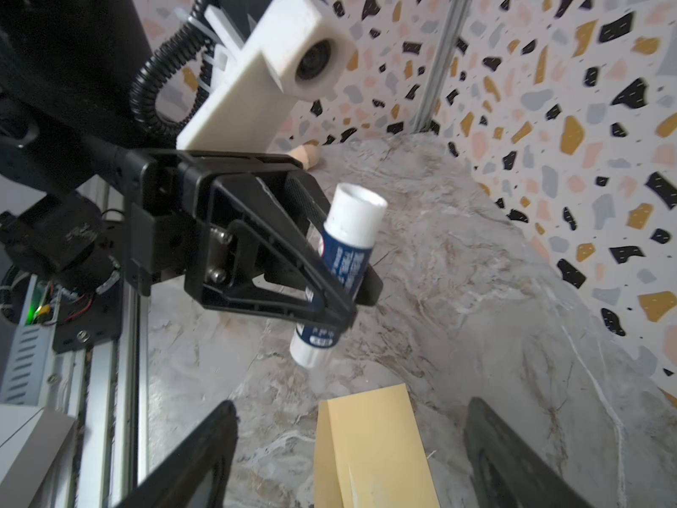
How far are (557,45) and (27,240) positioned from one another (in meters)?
0.804

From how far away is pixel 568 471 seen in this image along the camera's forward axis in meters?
0.353

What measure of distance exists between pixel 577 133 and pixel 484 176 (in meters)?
0.214

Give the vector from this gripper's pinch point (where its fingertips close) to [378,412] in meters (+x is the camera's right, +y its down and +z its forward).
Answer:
(0.050, 0.144, 0.280)

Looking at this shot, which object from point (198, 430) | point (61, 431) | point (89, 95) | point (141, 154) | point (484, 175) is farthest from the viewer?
point (484, 175)

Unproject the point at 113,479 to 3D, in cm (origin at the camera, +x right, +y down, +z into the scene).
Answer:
(-24.0, 22.6, 32.1)

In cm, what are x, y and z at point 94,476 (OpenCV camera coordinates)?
(-25.8, 22.1, 31.9)

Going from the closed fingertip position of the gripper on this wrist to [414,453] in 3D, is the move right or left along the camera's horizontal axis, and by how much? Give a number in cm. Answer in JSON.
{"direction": "right", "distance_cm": 9.2}

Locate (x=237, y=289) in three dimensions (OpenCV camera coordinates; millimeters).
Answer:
(-51, 17, 147)

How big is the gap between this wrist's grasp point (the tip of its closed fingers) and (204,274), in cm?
9.2

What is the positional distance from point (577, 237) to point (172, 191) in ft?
2.156

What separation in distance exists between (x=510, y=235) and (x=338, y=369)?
454mm

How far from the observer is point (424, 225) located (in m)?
0.582

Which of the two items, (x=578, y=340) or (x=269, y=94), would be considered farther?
(x=578, y=340)

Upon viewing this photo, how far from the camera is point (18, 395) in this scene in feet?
1.160

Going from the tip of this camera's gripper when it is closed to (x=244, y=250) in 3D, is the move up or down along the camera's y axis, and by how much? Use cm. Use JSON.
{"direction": "up", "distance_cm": 5.1}

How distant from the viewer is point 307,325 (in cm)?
13.6

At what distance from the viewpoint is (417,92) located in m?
0.766

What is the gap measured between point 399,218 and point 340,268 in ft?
1.586

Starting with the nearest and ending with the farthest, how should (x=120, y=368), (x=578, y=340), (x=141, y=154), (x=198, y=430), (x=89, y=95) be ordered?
(x=198, y=430) → (x=141, y=154) → (x=89, y=95) → (x=120, y=368) → (x=578, y=340)

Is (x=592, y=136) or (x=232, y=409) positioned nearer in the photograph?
(x=232, y=409)

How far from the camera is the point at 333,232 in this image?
0.123 meters

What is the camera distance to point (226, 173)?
0.128 m

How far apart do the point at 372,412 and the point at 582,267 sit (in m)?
0.479

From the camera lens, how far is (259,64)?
11.7 centimetres

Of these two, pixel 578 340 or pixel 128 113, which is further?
pixel 578 340

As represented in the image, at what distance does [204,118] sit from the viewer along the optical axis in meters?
0.128
